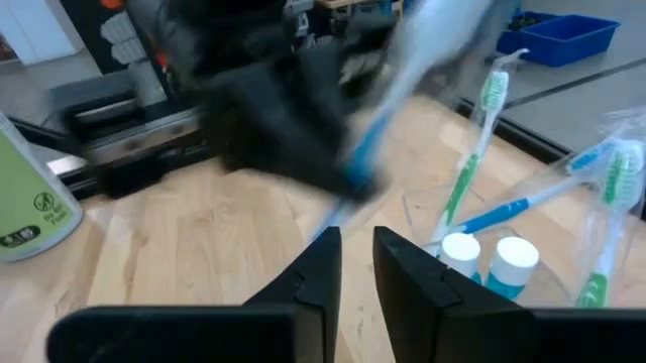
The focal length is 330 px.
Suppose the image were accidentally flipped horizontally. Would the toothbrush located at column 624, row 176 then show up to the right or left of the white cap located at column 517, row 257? left
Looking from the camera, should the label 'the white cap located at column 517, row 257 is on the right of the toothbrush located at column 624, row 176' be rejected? yes
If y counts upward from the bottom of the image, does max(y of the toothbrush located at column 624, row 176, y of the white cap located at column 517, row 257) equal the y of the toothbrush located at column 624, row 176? yes
